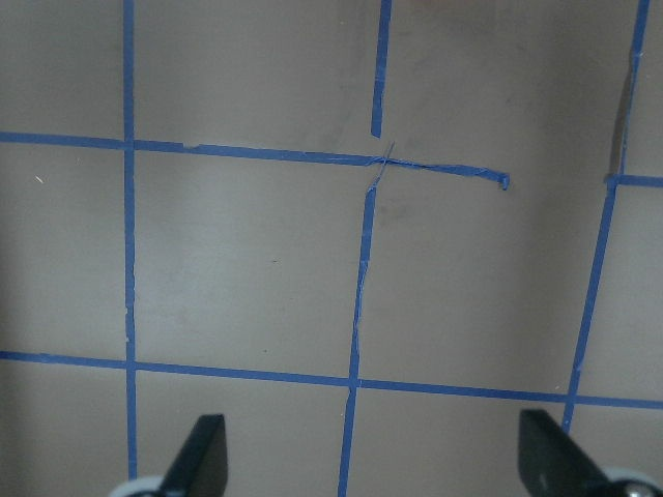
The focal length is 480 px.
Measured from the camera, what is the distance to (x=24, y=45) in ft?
1.514

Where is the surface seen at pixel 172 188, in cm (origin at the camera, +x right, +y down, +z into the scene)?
(-16.2, -6.2, 48.6)

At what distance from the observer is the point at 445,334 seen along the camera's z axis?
0.510 meters

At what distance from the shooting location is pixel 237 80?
18.22 inches

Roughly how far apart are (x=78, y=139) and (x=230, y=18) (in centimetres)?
19.3

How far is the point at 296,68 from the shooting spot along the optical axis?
45.9cm

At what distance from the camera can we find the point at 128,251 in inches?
19.71

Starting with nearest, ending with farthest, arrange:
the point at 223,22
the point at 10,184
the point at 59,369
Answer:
the point at 223,22
the point at 10,184
the point at 59,369

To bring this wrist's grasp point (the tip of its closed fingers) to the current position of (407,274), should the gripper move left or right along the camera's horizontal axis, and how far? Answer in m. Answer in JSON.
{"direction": "right", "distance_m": 0.065}

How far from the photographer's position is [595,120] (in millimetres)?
461

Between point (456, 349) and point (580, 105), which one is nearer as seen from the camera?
point (580, 105)

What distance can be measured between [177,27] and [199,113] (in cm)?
8.1

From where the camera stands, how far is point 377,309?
50.6cm

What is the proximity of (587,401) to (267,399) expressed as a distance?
0.349 metres

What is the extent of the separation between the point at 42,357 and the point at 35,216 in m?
0.157

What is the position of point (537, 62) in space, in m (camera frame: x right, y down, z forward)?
(0.192, -0.177, 0.452)

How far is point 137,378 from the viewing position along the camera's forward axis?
0.530m

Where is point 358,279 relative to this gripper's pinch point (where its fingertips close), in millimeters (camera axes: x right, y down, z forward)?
(15, -28, 340)

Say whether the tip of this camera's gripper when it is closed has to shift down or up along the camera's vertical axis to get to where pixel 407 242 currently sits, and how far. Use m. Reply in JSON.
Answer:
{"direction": "up", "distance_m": 0.065}

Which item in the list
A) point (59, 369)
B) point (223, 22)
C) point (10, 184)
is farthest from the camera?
point (59, 369)

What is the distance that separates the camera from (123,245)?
500mm

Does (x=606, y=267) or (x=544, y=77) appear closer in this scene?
(x=544, y=77)

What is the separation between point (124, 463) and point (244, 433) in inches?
5.80

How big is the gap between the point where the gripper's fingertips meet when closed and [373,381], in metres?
0.374

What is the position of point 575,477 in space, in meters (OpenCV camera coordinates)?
(0.056, 0.053, 0.111)

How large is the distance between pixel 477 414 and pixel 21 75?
585 mm

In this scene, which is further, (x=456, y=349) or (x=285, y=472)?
(x=285, y=472)
